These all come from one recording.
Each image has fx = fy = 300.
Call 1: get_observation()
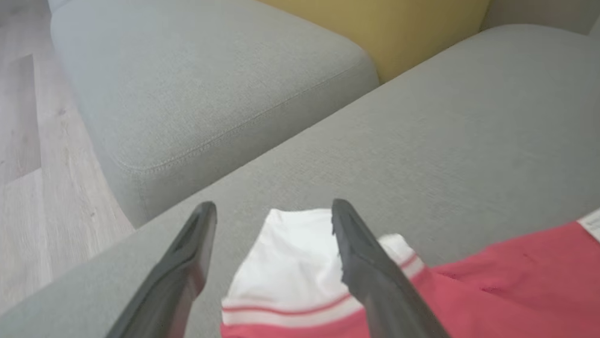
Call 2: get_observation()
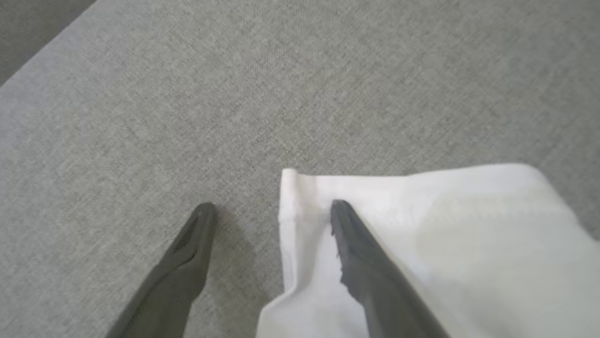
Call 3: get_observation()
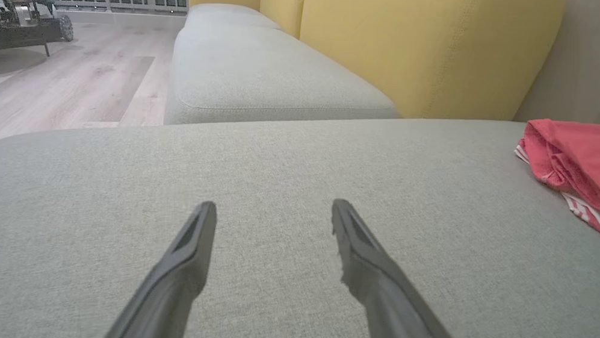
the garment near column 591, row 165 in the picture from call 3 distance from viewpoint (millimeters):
349
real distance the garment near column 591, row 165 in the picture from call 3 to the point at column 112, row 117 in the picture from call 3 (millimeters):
1459
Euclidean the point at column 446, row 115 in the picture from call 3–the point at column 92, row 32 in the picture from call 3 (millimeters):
3183
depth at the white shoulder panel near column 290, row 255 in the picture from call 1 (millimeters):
254
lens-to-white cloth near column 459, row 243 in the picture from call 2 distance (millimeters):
93
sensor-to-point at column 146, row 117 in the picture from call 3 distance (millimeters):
1241
